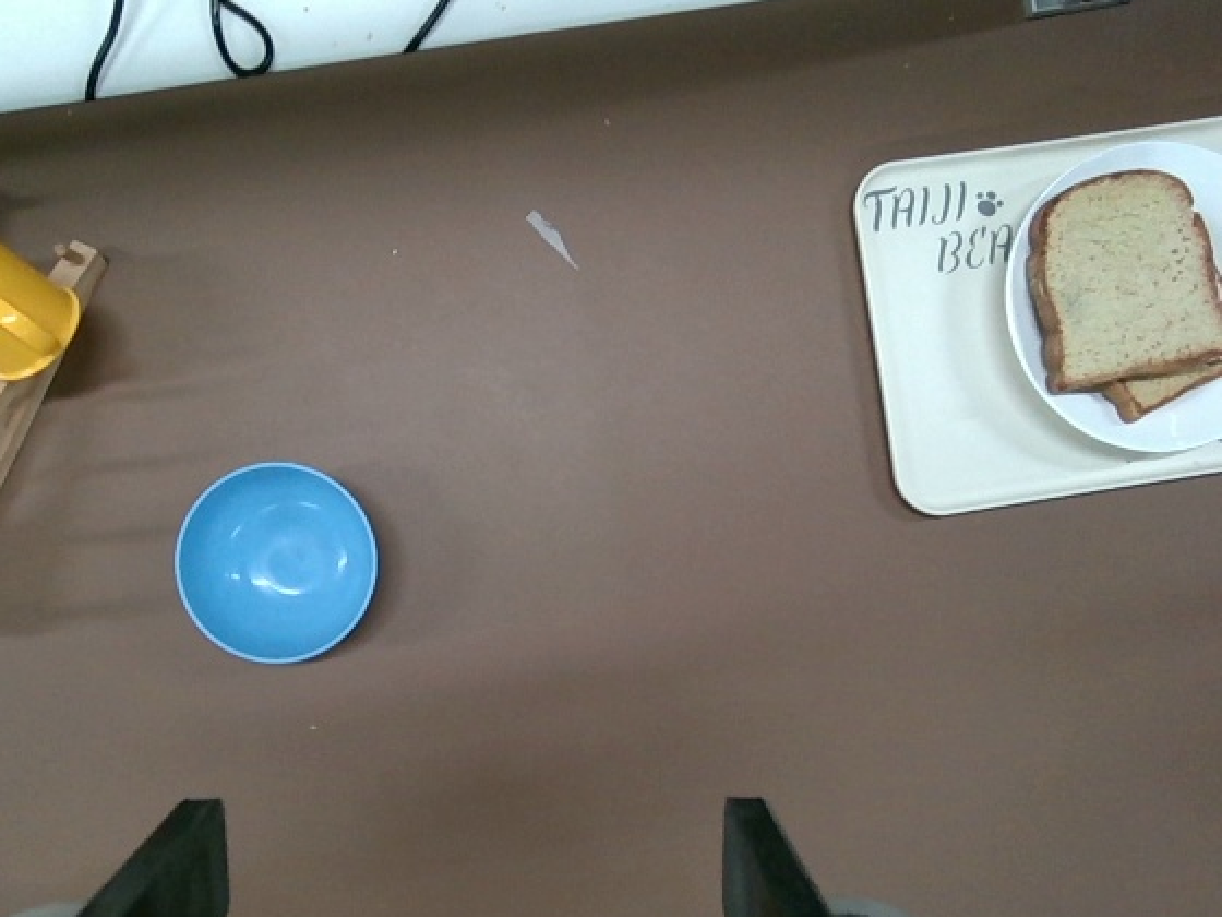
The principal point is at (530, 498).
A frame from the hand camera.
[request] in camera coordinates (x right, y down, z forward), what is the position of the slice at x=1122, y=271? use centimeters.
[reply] (40.4, -15.5, 57.2)
